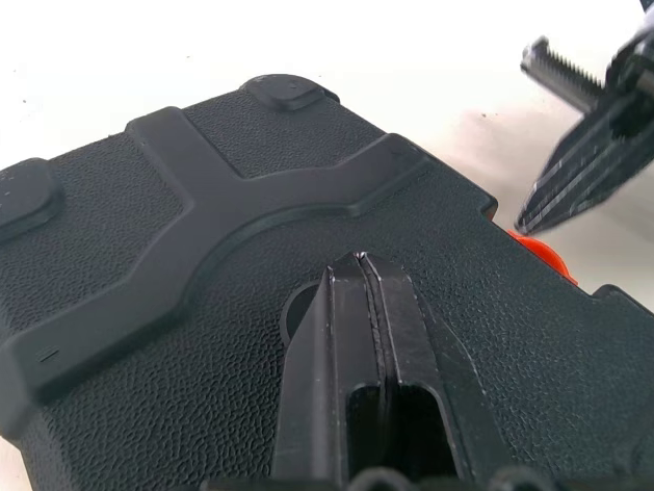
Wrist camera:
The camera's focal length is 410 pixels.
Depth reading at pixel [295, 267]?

115 mm

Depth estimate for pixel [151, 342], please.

100 mm

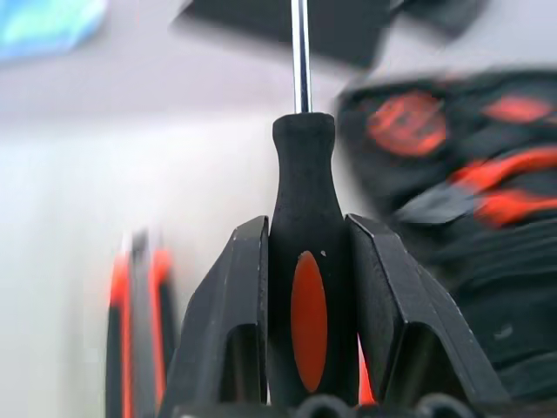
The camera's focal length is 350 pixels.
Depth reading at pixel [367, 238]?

77 mm

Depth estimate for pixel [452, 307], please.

62 mm

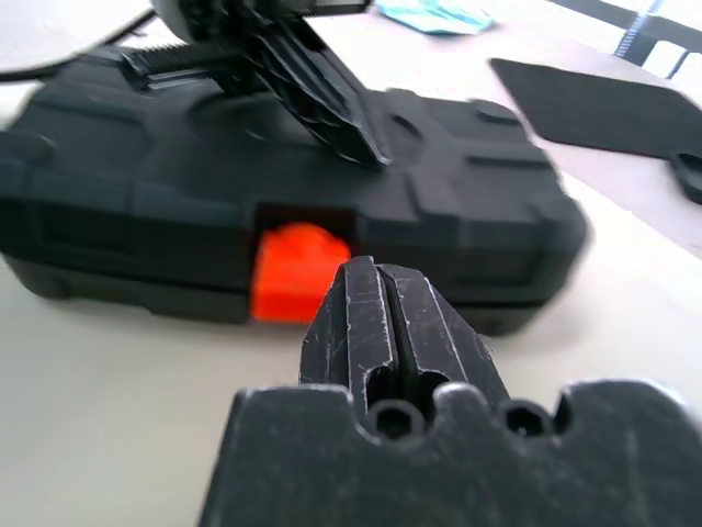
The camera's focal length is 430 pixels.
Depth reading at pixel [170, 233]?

142 mm

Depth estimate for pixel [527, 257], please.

164 mm

